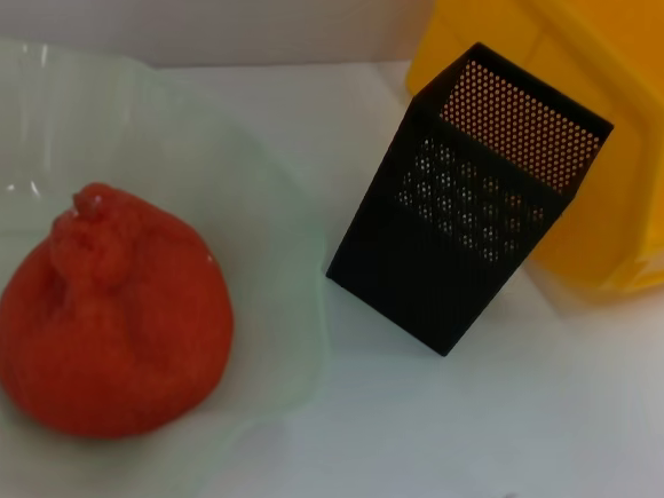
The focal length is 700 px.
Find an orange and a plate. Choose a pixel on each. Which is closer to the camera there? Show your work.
Orange: pixel (107, 326), depth: about 22.7 cm
Plate: pixel (285, 282), depth: about 29.6 cm
Compare the depths: 22.7 < 29.6
Closer to the camera: orange
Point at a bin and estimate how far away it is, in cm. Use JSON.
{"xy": [650, 132], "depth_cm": 31.9}
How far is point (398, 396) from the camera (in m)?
0.33
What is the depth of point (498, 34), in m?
0.40
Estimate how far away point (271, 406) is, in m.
0.26
